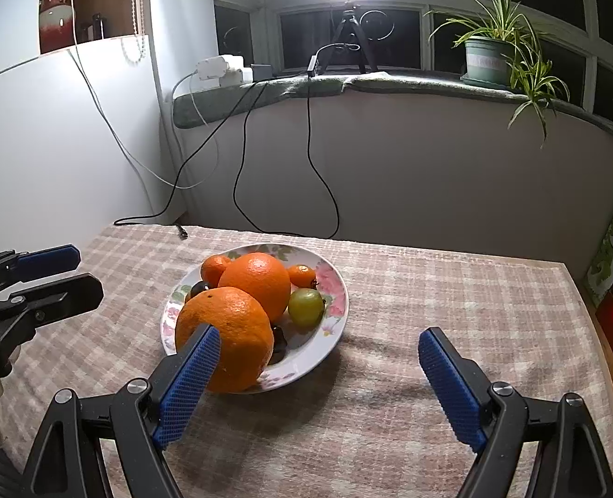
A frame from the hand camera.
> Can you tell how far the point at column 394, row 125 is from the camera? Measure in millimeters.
Its depth is about 497 mm.
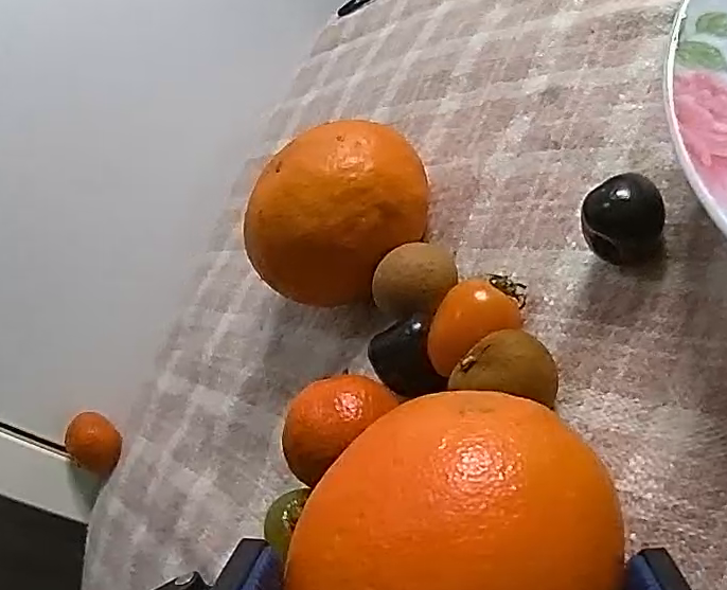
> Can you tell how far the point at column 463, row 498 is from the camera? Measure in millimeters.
Its depth is about 98 mm.
